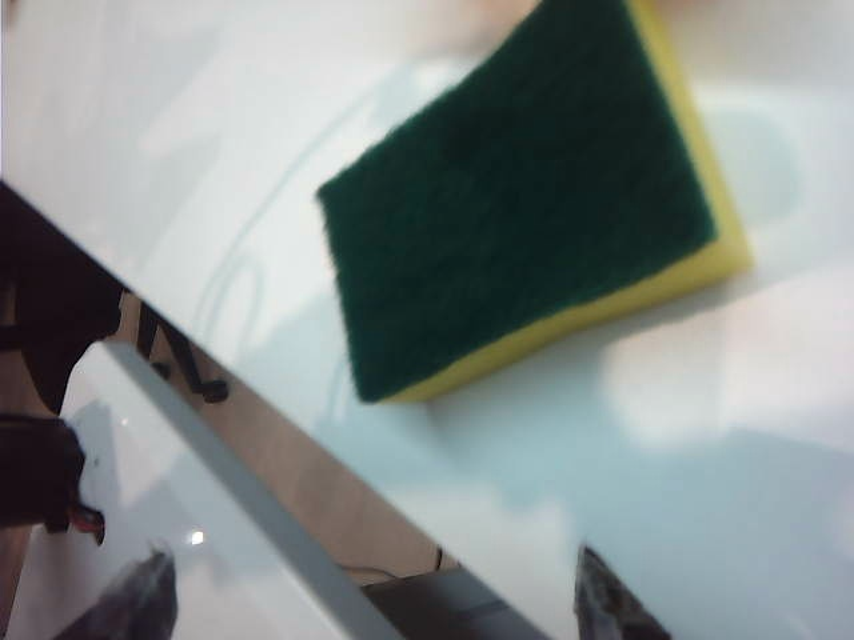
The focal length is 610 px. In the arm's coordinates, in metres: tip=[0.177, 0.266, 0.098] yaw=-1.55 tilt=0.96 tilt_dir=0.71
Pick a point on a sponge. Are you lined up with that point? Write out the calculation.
Sponge: pixel (550, 200)
Going straight down, the gripper lands at: (603, 503)
Offset right in the image: about 0.004 m
Offset up in the image: about 0.068 m
Image right, in the arm's axes = (cos(yaw), sin(yaw)) = (cos(-1.55), sin(-1.55)) = (0.021, -1.000)
Image up, in the arm's axes = (-sin(yaw), cos(yaw)) = (1.000, 0.021)
Move = offset right * image right + offset up * image up = 0.004 * (0.021, -1.000) + 0.068 * (1.000, 0.021) = (0.068, -0.003) m
Target = tip + move = (0.177, 0.266) + (0.068, -0.003) = (0.245, 0.263) m
Length of the move = sqrt(0.068^2 + (-0.003)^2) = 0.068 m
Lined up (within 0.02 m)? 0.068 >= 0.02, so no
